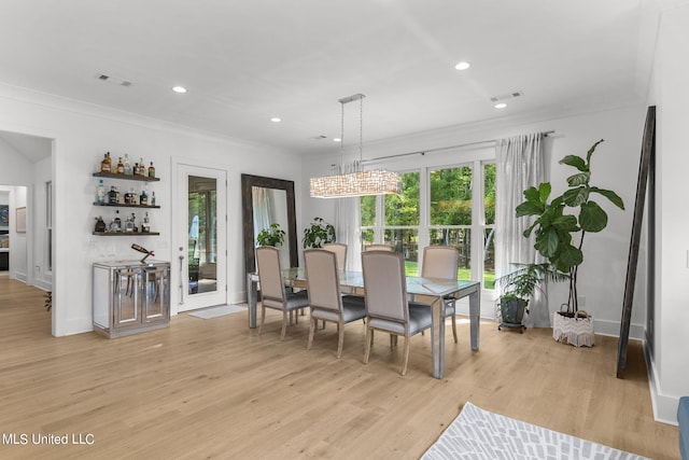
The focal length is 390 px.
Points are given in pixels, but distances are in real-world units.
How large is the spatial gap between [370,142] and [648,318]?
4.43 m

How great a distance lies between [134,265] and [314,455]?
3481mm

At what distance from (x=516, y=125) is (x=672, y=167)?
2784mm

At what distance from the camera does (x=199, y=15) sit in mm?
2693

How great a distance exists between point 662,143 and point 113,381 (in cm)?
446

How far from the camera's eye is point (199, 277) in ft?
19.7

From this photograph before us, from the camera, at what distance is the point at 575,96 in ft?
14.1

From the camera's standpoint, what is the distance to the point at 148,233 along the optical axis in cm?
512

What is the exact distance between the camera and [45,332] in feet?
15.2

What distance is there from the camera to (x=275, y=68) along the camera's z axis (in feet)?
11.8

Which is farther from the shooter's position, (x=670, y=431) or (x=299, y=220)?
(x=299, y=220)

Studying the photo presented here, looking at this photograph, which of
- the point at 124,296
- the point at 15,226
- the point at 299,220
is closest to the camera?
the point at 124,296

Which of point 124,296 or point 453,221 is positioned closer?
point 124,296

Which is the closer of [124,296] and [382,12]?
[382,12]

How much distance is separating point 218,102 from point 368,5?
2.56m

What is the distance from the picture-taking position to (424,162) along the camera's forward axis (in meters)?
6.05

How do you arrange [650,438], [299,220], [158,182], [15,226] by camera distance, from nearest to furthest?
[650,438] → [158,182] → [299,220] → [15,226]

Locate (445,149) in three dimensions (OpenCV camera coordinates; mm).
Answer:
(1506, -1208, 5793)

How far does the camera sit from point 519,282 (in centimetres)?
469

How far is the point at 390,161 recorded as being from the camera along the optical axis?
6398 millimetres

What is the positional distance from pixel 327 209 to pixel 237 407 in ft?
15.8

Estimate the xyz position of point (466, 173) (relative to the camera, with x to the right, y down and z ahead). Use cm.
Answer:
(180, -83, 571)

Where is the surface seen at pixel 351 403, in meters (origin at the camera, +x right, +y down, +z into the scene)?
(0.05, 1.25, 2.79)
